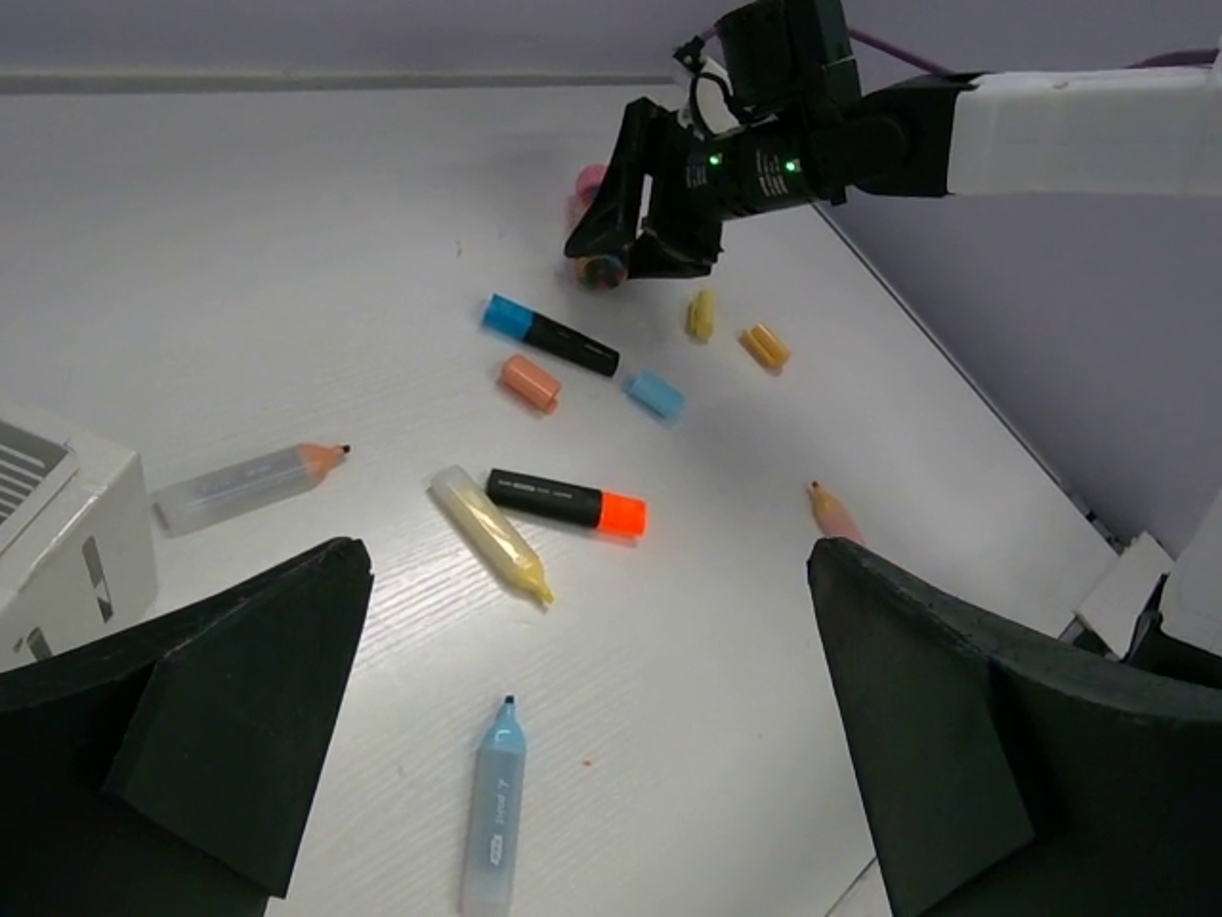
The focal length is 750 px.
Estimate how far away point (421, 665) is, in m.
0.396
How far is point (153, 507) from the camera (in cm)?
38.0
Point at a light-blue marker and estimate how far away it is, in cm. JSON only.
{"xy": [503, 749], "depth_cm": 37.9}
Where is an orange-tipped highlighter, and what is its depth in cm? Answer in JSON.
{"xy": [829, 511], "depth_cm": 57.7}
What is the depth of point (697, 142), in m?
0.516
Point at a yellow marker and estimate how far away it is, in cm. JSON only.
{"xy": [770, 352], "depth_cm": 64.7}
